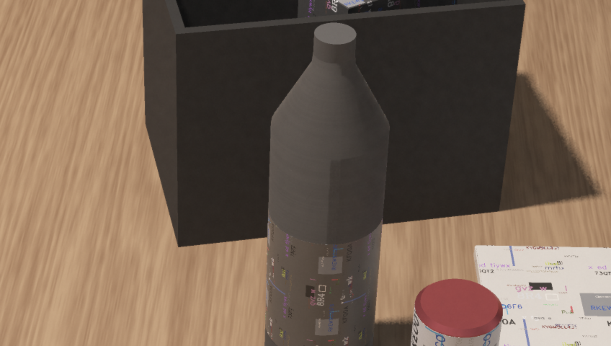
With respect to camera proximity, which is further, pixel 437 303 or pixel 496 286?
pixel 496 286

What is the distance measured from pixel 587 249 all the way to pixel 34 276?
0.487m

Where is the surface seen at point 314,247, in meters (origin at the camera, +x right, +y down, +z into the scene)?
(0.007, 0.056, 1.238)

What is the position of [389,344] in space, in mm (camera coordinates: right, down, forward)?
(70, 142, 1381)

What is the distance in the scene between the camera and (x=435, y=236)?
1.503m

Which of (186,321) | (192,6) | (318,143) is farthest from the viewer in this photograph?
(192,6)

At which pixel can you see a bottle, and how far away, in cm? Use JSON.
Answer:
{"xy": [326, 202], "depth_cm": 121.3}

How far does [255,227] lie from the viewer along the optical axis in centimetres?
148.3

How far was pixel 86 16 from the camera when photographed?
5.896ft

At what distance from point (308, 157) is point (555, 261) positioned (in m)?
0.356

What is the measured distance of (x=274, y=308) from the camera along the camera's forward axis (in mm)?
1299

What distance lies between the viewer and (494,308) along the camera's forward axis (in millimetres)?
1234

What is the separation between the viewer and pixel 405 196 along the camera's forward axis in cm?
150.1

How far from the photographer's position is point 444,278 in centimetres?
145.4

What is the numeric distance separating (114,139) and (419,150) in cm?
31.7

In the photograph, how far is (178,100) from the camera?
4.548 feet

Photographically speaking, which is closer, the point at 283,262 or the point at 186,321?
the point at 283,262

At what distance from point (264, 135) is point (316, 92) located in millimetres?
245
